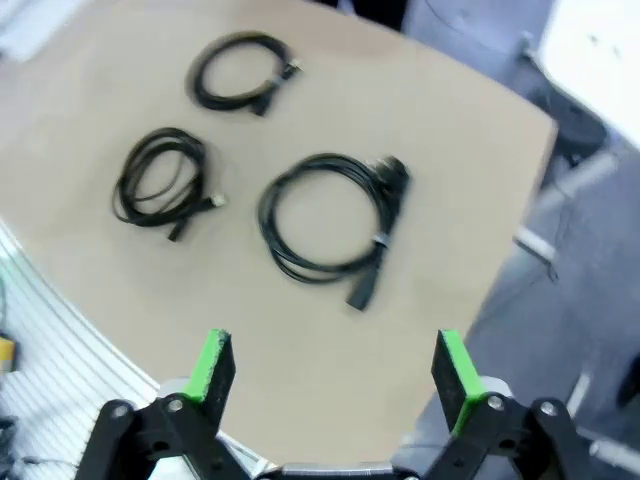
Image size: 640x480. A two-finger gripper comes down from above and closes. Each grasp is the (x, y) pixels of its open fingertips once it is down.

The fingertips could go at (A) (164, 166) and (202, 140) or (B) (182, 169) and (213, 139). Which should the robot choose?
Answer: B

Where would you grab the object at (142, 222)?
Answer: [[126, 233], [148, 205]]

